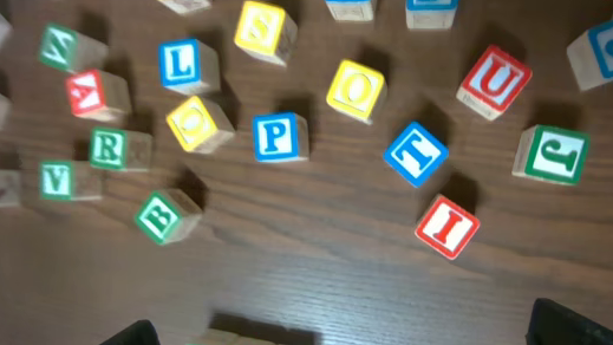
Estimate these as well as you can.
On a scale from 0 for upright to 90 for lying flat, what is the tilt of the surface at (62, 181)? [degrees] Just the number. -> 90
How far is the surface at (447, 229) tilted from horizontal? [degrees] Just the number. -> 0
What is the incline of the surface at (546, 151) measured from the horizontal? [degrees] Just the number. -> 1
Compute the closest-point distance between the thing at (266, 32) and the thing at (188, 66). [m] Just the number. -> 0.025
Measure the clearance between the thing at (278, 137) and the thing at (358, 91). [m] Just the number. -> 0.020
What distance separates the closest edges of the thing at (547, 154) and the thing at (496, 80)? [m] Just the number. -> 0.017
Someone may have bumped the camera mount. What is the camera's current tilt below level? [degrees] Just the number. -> 74
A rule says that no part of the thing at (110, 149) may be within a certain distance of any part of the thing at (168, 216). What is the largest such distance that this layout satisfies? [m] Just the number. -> 0.029
